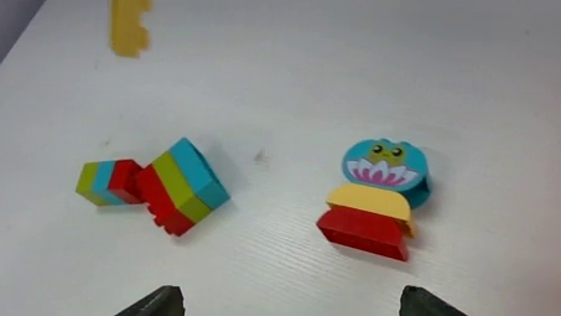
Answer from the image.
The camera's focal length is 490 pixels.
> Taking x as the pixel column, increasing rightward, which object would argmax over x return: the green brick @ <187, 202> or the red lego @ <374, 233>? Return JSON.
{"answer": "the red lego"}
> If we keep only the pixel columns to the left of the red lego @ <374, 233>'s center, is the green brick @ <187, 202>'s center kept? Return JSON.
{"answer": "yes"}
